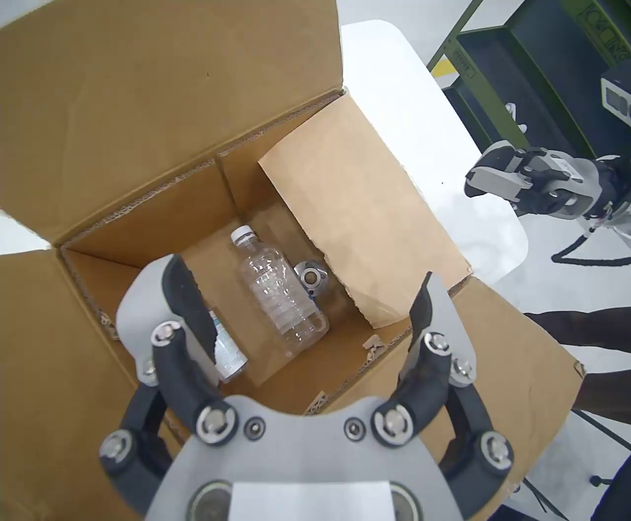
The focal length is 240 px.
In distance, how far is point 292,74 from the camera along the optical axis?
0.684 feet

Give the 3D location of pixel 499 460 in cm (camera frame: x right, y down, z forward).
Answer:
(5.8, 6.0, 6.4)

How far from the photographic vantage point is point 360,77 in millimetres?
444

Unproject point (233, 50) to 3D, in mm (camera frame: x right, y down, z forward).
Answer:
(-55, -160, 168)

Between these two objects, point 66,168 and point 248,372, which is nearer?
point 66,168

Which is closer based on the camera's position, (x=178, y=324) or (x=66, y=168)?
(x=178, y=324)

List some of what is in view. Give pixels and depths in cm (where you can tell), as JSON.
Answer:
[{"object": "small white labelled bottle", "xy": [228, 350], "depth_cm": 33.0}, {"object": "clear plastic bottle", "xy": [279, 295]}]

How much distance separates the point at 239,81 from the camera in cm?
18.7

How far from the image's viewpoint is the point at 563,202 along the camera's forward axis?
0.686 feet

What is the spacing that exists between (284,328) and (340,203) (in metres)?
0.182

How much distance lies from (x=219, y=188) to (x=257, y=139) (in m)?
0.075

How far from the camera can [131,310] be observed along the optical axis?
8.0cm

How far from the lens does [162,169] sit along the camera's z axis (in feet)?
0.691

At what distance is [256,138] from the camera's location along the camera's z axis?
9.40 inches

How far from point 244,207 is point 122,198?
6.60 inches

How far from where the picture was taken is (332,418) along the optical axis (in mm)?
64

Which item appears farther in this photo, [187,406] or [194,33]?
[194,33]

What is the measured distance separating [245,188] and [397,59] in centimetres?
45.0
